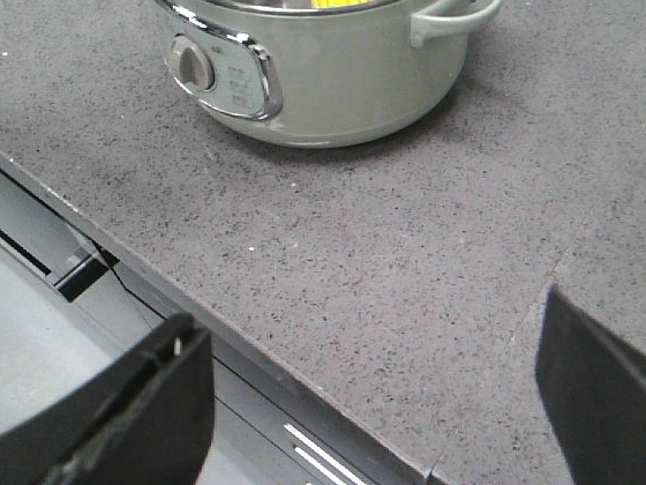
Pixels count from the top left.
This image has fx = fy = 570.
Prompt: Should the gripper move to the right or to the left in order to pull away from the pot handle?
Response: left

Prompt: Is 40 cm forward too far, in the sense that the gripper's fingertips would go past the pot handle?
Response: Yes

